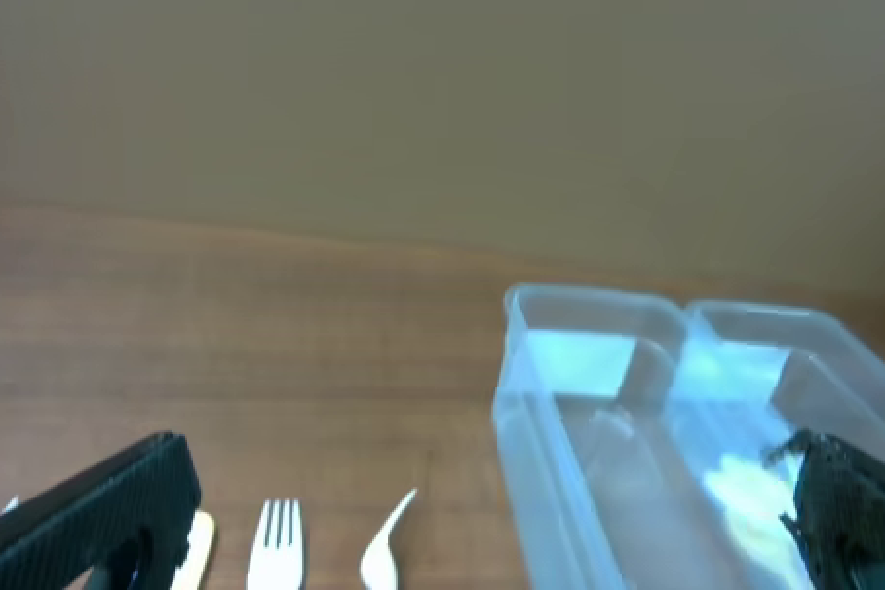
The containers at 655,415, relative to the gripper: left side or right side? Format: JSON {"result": "right"}
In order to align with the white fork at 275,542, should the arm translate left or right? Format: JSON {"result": "left"}
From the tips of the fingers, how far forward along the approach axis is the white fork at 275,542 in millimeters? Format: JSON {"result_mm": 152}
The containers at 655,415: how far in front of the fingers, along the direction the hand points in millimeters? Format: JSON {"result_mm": 306}
